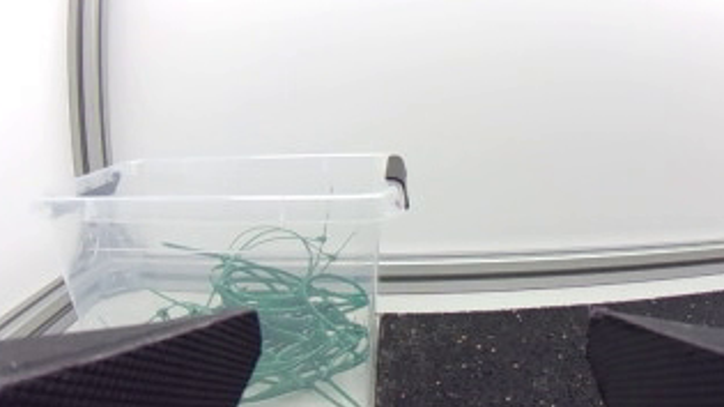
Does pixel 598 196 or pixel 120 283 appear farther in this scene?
pixel 598 196

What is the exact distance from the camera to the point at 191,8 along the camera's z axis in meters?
0.588

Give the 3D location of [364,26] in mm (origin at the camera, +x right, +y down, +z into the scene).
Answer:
(0, -205, 583)

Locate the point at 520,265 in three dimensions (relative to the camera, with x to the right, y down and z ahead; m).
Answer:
(0.186, 0.074, 0.593)

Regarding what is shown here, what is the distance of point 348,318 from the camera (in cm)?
34.3

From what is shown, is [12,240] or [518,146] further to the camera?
[518,146]

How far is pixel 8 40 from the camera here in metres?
0.441

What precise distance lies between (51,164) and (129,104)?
132 mm

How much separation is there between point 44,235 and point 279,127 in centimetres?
31.5

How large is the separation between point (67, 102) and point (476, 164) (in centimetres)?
51.7

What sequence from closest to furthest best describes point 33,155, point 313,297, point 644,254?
point 313,297 → point 33,155 → point 644,254

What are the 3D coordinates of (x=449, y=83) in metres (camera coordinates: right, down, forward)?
(0.101, -0.140, 0.593)

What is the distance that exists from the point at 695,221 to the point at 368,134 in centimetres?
46.1

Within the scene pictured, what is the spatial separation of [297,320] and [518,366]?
0.190 m

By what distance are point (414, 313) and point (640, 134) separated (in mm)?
366

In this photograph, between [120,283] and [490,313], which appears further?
[490,313]

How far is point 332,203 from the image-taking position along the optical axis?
1.009 ft

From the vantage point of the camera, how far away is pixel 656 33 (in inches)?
21.99

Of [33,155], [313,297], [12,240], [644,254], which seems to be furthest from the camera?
[644,254]

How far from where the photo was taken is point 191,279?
0.345m

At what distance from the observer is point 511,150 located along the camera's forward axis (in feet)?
1.992

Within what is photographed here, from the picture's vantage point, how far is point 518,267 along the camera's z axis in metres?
0.594

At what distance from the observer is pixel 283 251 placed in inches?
12.80
